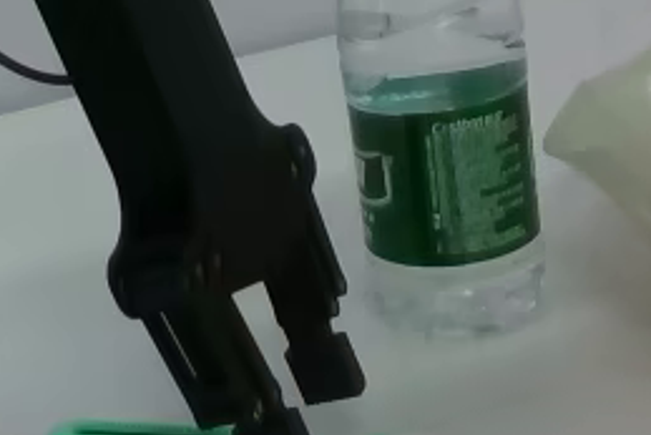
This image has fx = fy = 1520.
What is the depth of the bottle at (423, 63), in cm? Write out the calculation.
True size ≈ 5.8 cm
Opposite edges: (342, 72), (524, 54)
Size in pixels = √((524 - 342)² + (72 - 54)²) = 183 px
Depth = focal length × true size / size in pixels = 1520 × 5.8 / 183 = 48.2 cm
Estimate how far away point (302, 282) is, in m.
0.427
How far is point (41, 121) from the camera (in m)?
0.848
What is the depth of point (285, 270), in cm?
42.2
